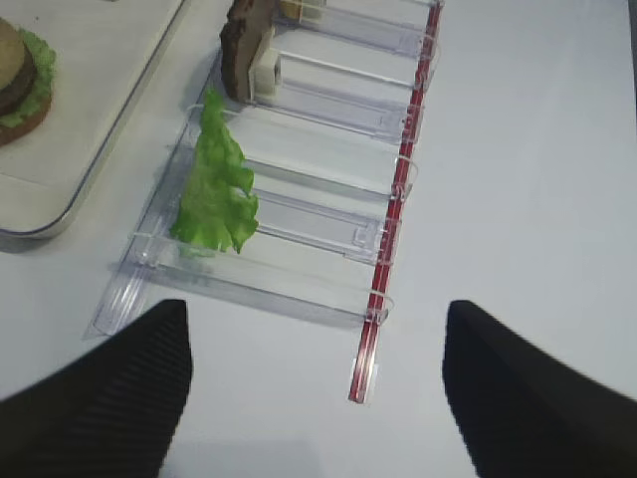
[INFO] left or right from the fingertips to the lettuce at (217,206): left
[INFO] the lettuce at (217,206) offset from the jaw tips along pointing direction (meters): 0.189
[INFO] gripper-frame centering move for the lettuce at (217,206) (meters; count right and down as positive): -0.065, 0.036
